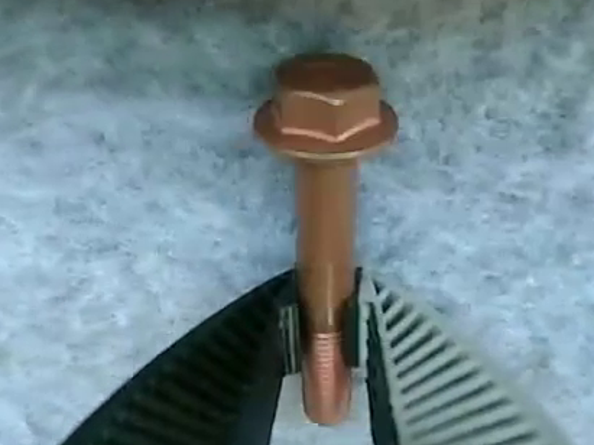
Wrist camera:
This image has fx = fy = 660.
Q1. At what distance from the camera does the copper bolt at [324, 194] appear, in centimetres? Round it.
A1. 10

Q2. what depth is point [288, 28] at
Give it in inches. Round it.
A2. 4

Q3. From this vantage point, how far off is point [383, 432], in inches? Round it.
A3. 4

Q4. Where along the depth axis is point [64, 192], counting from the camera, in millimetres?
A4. 114

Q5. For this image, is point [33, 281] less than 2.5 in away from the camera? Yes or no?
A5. No

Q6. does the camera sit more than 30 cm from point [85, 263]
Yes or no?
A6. No

